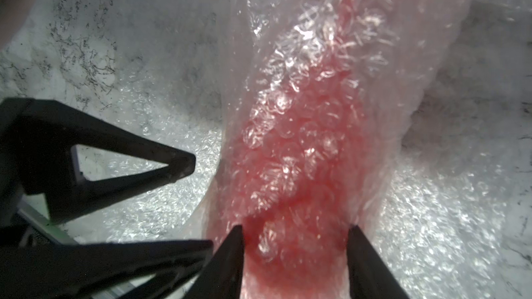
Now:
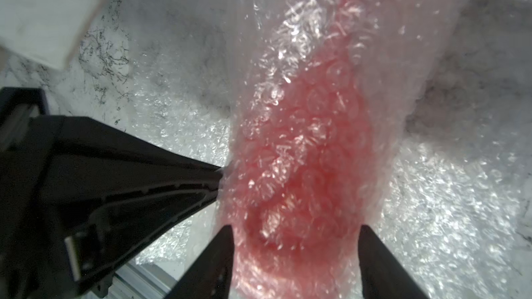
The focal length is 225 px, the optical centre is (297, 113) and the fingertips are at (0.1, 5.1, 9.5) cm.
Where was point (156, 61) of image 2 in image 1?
[143, 71]
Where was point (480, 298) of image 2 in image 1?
out of view
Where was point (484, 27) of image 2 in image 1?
[474, 40]
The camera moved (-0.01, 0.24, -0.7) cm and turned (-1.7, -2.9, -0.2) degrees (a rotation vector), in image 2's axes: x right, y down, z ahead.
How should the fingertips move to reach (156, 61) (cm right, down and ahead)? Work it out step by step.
Match in image 1: (143, 71)
Lens distortion: small
With the camera's turn undone = (143, 71) rotated by (1.7, 2.9, 0.2) degrees = (158, 65)
Parallax in y = 65 - 61 = 4 px, too small to triangulate
Depth by eye ≈ 22.7 cm
Right of the camera ≈ -14.2 cm
Down from the camera ≈ -4.9 cm
Offset = (right, down, depth) - fingertips = (-14.2, -4.9, 22.7) - (0.1, 5.1, 9.5) = (-14.3, -10.0, 13.2) cm
Between the fingers? no
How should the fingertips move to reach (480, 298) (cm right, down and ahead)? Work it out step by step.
Match in image 1: out of view, so can't triangulate
Depth by eye ≈ 15.1 cm
Right of the camera ≈ 12.3 cm
Down from the camera ≈ 11.6 cm
Offset = (right, down, depth) - fingertips = (12.3, 11.6, 15.1) - (0.1, 5.1, 9.5) = (12.2, 6.5, 5.6) cm
Between the fingers? no
